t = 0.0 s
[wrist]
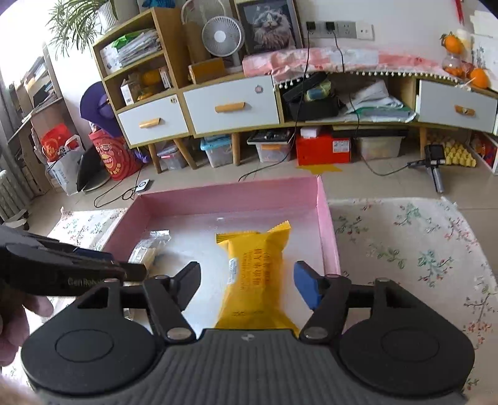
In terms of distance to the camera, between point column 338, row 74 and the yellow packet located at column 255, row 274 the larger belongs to point column 338, row 74.
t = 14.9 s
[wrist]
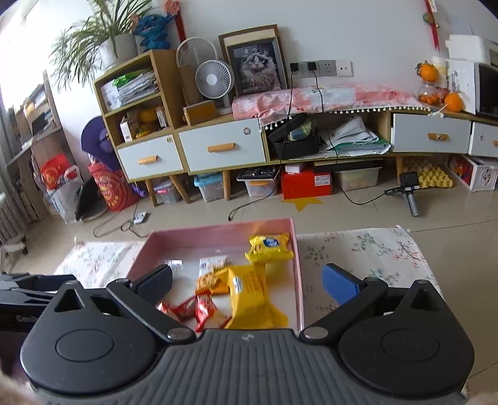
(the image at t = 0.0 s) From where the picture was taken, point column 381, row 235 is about 23 centimeters away.
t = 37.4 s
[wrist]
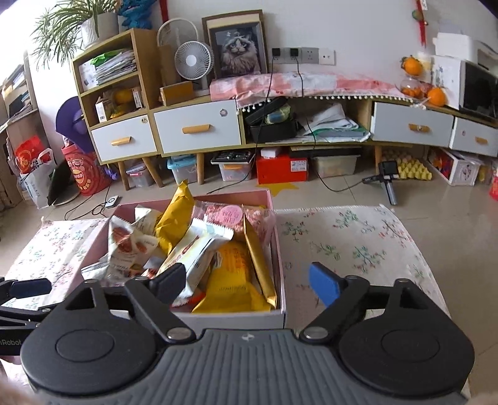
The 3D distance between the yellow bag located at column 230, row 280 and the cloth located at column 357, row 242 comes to 18 centimeters.
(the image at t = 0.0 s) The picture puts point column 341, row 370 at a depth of 4 centimeters.
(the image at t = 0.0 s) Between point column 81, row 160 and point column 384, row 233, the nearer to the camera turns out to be point column 384, row 233.
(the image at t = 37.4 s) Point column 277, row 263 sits 23 centimeters from the camera.
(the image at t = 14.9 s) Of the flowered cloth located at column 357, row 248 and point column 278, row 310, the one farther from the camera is the flowered cloth located at column 357, row 248.
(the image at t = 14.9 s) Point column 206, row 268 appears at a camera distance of 34 centimeters.
